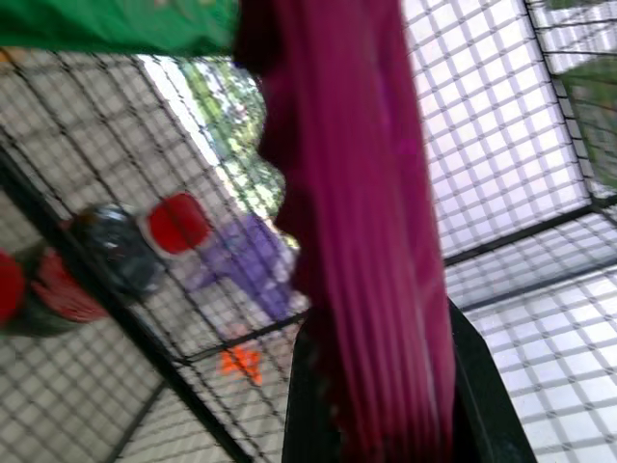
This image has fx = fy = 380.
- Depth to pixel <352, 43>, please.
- 1.7 inches
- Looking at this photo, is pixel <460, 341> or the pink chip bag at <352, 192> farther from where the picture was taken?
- pixel <460, 341>
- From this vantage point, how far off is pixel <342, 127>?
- 1.7 inches
